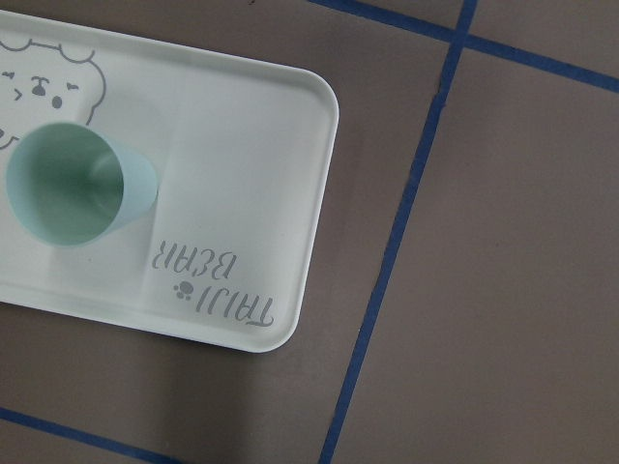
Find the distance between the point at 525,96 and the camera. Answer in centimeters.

About 34.3 centimeters from the camera.

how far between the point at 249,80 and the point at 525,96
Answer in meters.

I get 0.213 meters.

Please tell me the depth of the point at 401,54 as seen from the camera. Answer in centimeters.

Close to 34.1 centimeters.

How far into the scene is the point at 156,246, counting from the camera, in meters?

Roughly 0.359 meters.

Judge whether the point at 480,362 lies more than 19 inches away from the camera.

No

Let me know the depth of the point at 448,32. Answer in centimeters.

Close to 33.9 centimeters.

